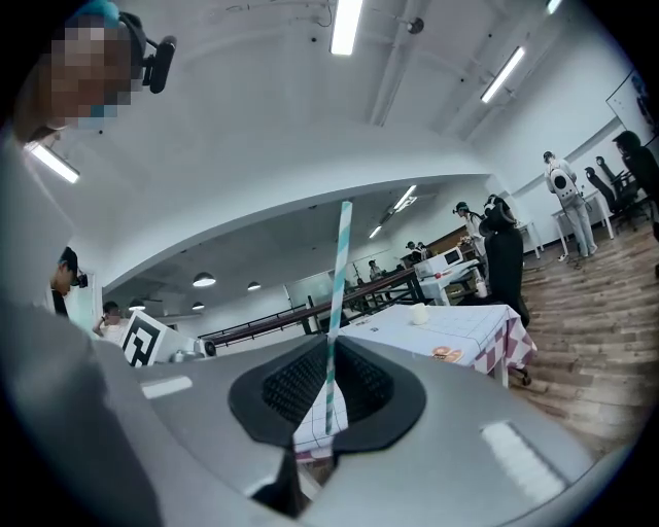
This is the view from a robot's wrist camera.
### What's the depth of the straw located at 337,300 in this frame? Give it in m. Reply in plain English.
The distance between the lens and the straw located at 337,300 is 0.10 m.

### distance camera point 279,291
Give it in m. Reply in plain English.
The z-distance from the camera to point 279,291 is 5.55 m.

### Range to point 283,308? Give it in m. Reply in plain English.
The picture puts point 283,308 at a depth of 5.47 m.

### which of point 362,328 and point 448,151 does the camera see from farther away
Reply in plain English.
Depth comparison of point 362,328 and point 448,151: the farther is point 448,151.

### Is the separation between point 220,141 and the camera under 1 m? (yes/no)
no

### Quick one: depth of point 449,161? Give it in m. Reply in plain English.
From the viewpoint of this photo, point 449,161 is 2.20 m away.

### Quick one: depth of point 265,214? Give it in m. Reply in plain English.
The camera is separated from point 265,214 by 1.67 m.

